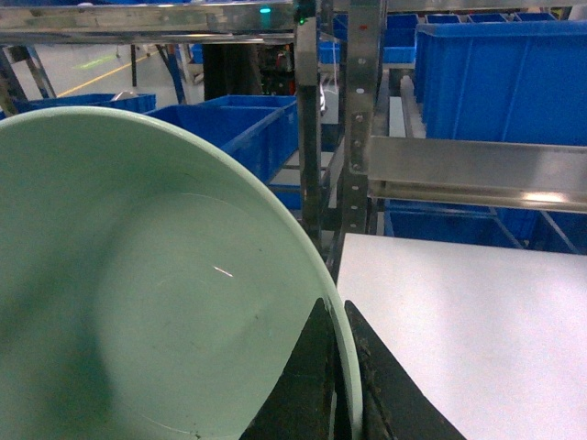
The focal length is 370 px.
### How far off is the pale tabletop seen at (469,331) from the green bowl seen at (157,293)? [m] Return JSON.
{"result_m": 0.475}

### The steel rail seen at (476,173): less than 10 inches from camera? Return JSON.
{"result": false}

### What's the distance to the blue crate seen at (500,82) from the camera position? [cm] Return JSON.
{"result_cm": 49.1}

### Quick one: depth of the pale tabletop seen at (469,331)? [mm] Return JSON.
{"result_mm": 493}

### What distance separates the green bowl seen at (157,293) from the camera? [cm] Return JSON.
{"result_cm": 12.4}

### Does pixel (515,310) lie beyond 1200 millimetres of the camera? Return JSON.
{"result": false}

